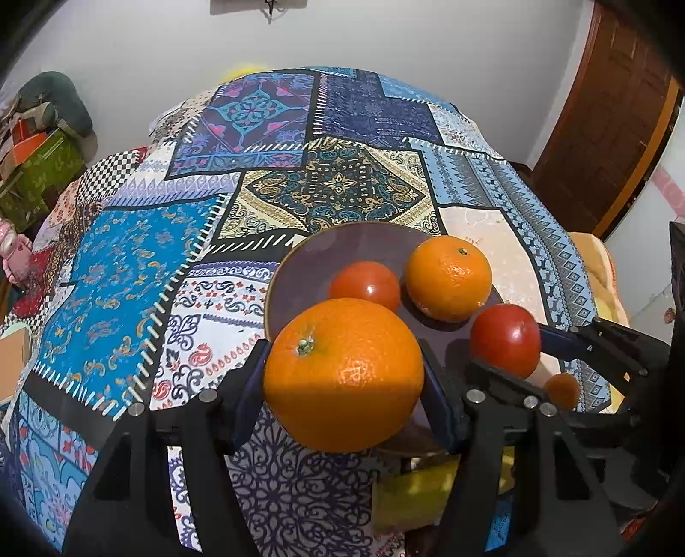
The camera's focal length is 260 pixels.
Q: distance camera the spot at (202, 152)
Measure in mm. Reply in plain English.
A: Measured from the camera, the spot at (202, 152) is 303 mm away.
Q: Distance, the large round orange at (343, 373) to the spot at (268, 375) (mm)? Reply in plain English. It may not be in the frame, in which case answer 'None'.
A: A straight line from the large round orange at (343, 373) to the spot at (268, 375) would be 30 mm long.
